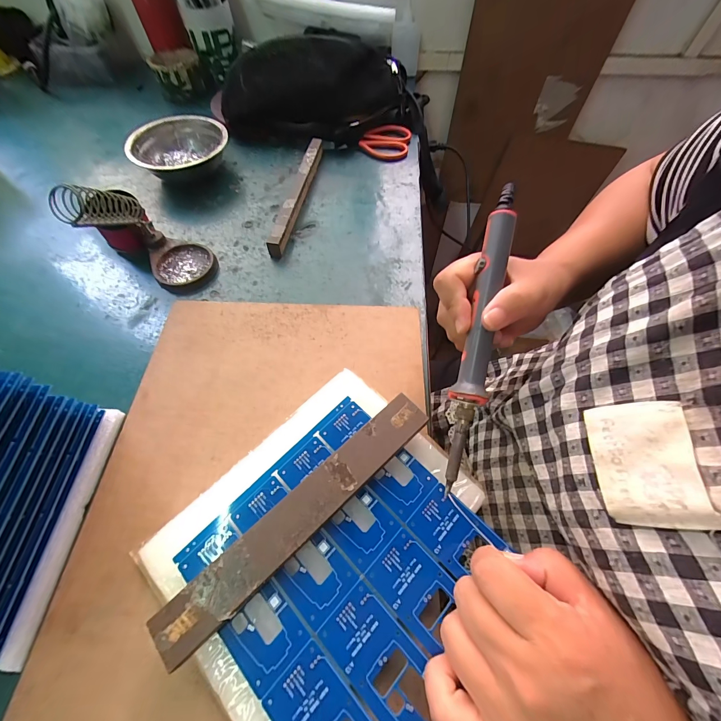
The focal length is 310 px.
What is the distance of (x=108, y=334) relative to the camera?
319mm

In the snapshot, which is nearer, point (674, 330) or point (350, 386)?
point (674, 330)

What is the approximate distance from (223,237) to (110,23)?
511mm

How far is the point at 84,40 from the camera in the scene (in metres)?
0.521

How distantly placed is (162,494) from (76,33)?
76.4 cm

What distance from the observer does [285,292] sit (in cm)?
34.9

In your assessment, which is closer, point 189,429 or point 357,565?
point 357,565

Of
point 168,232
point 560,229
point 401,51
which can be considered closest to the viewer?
point 168,232

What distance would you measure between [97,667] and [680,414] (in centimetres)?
36.4

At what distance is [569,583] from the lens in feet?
0.555

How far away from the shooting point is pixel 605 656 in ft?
0.450

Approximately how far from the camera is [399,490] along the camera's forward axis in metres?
0.229

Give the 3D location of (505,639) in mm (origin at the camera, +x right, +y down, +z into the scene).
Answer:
(69, 132, 149)

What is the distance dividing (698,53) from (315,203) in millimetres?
686

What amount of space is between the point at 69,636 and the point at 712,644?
13.59 inches

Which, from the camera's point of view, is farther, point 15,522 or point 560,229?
point 560,229

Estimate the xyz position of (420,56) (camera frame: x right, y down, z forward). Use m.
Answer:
(0.099, -0.504, 0.520)

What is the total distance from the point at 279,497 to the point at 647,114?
88.7cm

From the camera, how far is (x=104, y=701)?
0.191 meters

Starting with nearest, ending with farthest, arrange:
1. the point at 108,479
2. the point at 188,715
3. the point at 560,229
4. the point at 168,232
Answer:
the point at 188,715 < the point at 108,479 < the point at 168,232 < the point at 560,229

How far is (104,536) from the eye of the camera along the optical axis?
233 mm

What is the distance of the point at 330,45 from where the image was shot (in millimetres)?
423

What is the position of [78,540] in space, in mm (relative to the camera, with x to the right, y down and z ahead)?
(-208, 133, 232)
